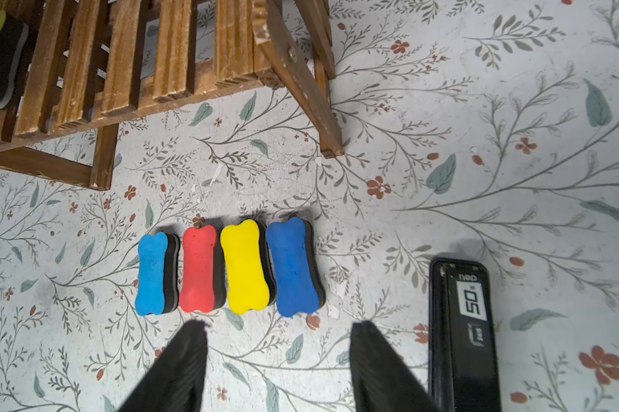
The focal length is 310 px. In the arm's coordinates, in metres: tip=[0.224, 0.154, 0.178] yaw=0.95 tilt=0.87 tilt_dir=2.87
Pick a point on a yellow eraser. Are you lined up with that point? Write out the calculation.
Yellow eraser: at (250, 293)
Going straight down, the gripper lands at: (364, 301)
Gap right in the picture ≈ -0.090 m
Gap up in the picture ≈ 0.004 m
Picture right, in the arm's axes = (cos(yaw), sin(yaw)) = (cos(0.95), sin(0.95)) = (0.582, 0.813)
Picture up, in the arm's axes = (-sin(yaw), cos(yaw)) = (-0.813, 0.582)
Move = gap right × picture right + gap up × picture up = -0.090 × (0.582, 0.813) + 0.004 × (-0.813, 0.582) = (-0.056, -0.071) m
Target = tip + move = (0.224, 0.154) + (-0.056, -0.071) = (0.168, 0.083) m
Distance to move = √((-0.056)² + (-0.071)²) = 0.090 m
Lined up (within 0.02 m)? 0.090 ≥ 0.02, so no
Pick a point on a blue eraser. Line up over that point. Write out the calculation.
Blue eraser: at (299, 289)
Going straight down, the gripper lands at: (364, 301)
Gap right in the picture ≈ -0.046 m
Gap up in the picture ≈ 0.008 m
Picture right, in the arm's axes = (cos(yaw), sin(yaw)) = (cos(0.95), sin(0.95)) = (0.582, 0.813)
Picture up, in the arm's axes = (-sin(yaw), cos(yaw)) = (-0.813, 0.582)
Move = gap right × picture right + gap up × picture up = -0.046 × (0.582, 0.813) + 0.008 × (-0.813, 0.582) = (-0.033, -0.033) m
Target = tip + move = (0.224, 0.154) + (-0.033, -0.033) = (0.191, 0.121) m
Distance to move = √((-0.033)² + (-0.033)²) = 0.047 m
Lined up before moving (within 0.02 m)? 0.047 ≥ 0.02, so no
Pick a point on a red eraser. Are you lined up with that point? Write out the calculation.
Red eraser: at (204, 293)
Going straight down, the gripper lands at: (364, 301)
Gap right in the picture ≈ -0.136 m
Gap up in the picture ≈ 0.002 m
Picture right, in the arm's axes = (cos(yaw), sin(yaw)) = (cos(0.95), sin(0.95)) = (0.582, 0.813)
Picture up, in the arm's axes = (-sin(yaw), cos(yaw)) = (-0.813, 0.582)
Move = gap right × picture right + gap up × picture up = -0.136 × (0.582, 0.813) + 0.002 × (-0.813, 0.582) = (-0.081, -0.109) m
Target = tip + move = (0.224, 0.154) + (-0.081, -0.109) = (0.143, 0.045) m
Distance to move = √((-0.081)² + (-0.109)²) = 0.136 m
Lined up (within 0.02 m)? 0.136 ≥ 0.02, so no
